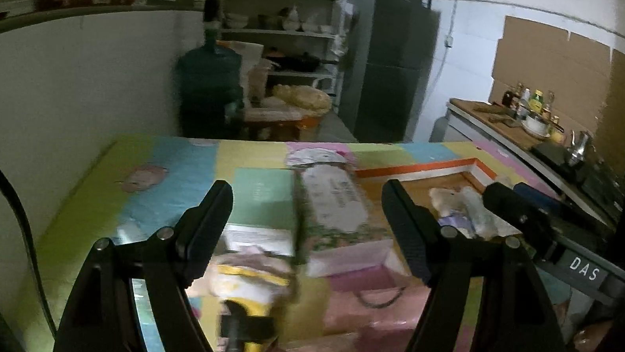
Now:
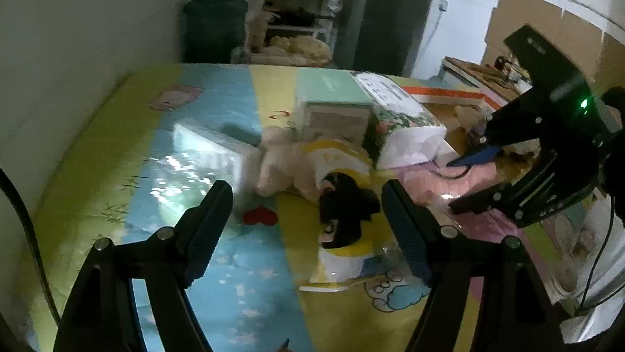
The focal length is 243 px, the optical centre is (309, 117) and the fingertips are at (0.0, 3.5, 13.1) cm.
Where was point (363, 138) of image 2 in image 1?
[293, 247]
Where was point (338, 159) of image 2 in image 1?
[237, 287]
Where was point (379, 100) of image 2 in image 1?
[315, 210]
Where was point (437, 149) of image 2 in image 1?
[384, 256]
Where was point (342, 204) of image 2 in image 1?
[231, 327]
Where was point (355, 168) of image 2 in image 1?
[253, 297]
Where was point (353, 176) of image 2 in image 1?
[247, 304]
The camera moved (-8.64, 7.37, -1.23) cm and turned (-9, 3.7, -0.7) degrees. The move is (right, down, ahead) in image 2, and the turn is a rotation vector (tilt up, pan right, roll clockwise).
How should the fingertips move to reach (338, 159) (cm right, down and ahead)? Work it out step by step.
Same point in image 1: (237, 287)
Lens distortion: too large to triangulate
Depth by eye ~ 17.1 cm
Right of the camera = (x - centre x) * depth / focal length = (338 - 309) * 17.1 / 243 = 2.0 cm
Down from the camera = (y - centre y) * depth / focal length = (159 - 117) * 17.1 / 243 = 3.0 cm
From the fingertips = (right, down, depth) - fingertips = (2.0, 3.0, 17.1) - (0.0, 3.5, 13.1) = (2.0, -0.5, 4.0) cm
Is that point where the fingertips would close? no
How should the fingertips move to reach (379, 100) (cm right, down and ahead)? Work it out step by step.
Same point in image 1: (315, 210)
Lens distortion: small
Without the rotation = (315, 210) rotated by (9, -3.7, 0.7) degrees = (298, 168)
Disparity in x = 298 - 379 = -81 px
Pixels from centre = 298 - 309 = -11 px
Depth = (focal length * move right - pixels from centre * move ahead) / disparity = (243 * (-8.64) - (-11) * (-1.23)) / (-81) = (-2099.52 - 13.53) / (-81) = -2113.05 / (-81) = 26.1 cm
Right of the camera ~ 7.8 cm
Down from the camera ~ -1.9 cm
From the fingertips = (right, down, depth) - fingertips = (7.8, -1.9, 26.1) - (0.0, 3.5, 13.1) = (7.8, -5.4, 13.0) cm
Is that point where the fingertips would close? no
